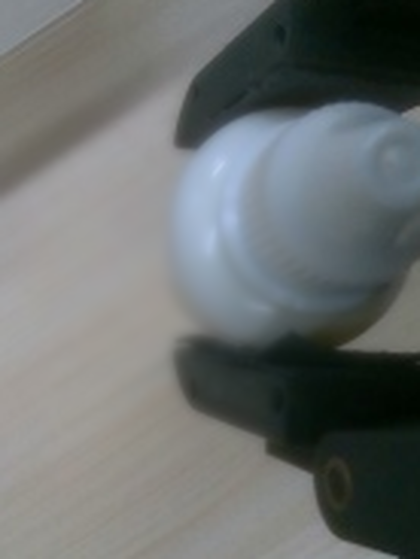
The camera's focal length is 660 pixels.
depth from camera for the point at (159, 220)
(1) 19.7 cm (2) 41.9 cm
1
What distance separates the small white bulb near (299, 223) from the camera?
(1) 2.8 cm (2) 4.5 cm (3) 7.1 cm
3
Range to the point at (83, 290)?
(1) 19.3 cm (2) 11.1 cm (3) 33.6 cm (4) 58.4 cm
1
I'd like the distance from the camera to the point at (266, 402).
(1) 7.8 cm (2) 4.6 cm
1
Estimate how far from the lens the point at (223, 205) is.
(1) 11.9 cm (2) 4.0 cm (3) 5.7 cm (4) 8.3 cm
4
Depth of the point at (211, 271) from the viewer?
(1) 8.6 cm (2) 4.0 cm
1
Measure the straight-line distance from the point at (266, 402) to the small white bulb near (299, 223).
2.2 cm.
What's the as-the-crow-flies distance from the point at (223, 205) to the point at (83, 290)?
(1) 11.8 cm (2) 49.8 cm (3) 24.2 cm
1
